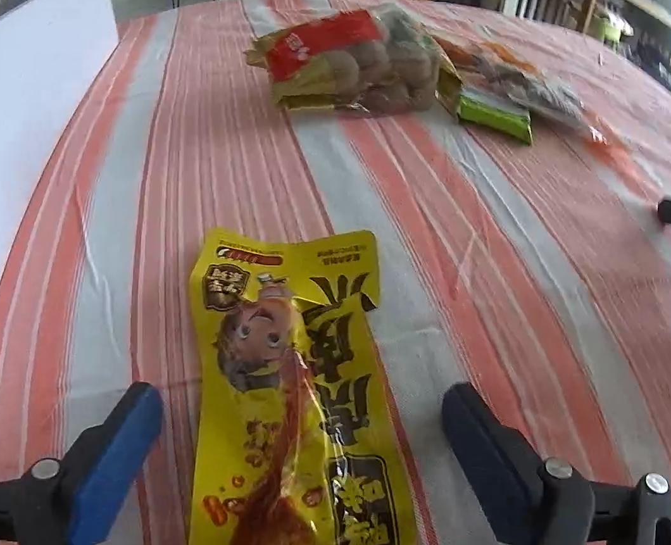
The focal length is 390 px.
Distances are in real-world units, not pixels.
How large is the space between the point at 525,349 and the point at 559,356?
1.6 cm

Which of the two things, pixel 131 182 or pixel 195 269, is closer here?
pixel 195 269

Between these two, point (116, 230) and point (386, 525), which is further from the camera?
point (116, 230)

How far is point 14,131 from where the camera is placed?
0.472 ft

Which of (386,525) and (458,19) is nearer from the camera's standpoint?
(386,525)

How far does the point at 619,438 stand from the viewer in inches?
4.27

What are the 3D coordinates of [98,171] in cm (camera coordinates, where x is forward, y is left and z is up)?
(18.0, 12.8, 5.7)

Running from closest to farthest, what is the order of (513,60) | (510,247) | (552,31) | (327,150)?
(510,247) < (327,150) < (513,60) < (552,31)

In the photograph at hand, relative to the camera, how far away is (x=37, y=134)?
0.171 metres

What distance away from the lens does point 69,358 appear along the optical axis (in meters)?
0.115

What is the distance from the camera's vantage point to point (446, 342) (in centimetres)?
13.2

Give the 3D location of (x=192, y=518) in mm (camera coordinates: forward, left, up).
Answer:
(84, 37, -66)

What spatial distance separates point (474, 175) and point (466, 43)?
0.729 ft

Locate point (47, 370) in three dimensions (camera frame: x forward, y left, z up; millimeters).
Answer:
(110, 104, -36)

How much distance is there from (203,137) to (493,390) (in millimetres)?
190

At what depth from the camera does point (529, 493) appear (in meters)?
0.063

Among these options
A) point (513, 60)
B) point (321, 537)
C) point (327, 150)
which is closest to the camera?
point (321, 537)

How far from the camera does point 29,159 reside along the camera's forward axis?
0.534 feet

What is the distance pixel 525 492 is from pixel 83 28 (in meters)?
0.384

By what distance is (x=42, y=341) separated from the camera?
11.7cm

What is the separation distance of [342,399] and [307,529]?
0.040 m

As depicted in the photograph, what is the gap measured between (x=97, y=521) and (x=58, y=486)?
0.036ft

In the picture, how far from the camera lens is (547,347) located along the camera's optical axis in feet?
0.433
